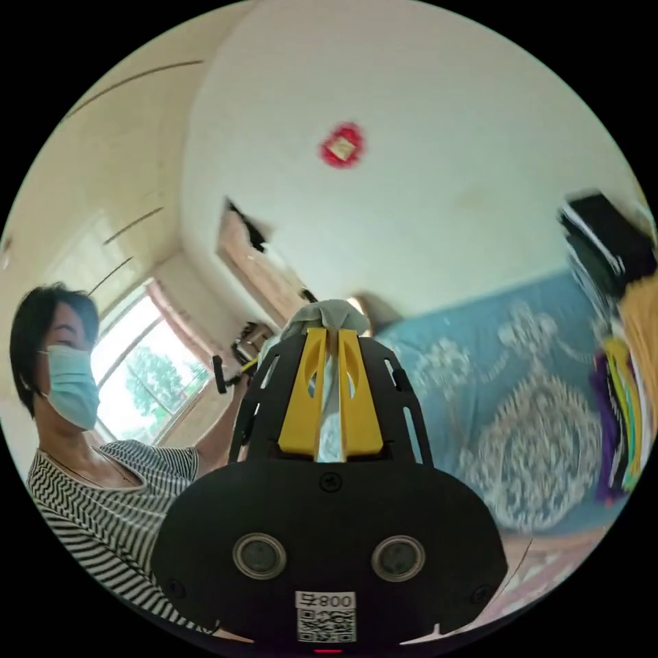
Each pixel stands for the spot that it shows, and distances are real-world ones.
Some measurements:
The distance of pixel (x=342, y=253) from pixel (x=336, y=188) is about 1.7 feet.
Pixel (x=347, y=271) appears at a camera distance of 5.3 feet.
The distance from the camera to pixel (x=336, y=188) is 3.7 feet.
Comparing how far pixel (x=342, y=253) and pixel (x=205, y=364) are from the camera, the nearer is pixel (x=342, y=253).
